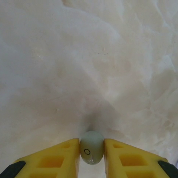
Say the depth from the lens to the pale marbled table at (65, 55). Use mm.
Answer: 71 mm
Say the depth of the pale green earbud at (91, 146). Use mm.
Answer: 84 mm
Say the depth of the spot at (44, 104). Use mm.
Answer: 76 mm
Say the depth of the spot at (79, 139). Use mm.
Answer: 96 mm
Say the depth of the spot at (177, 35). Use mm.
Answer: 98 mm
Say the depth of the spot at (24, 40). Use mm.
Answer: 61 mm
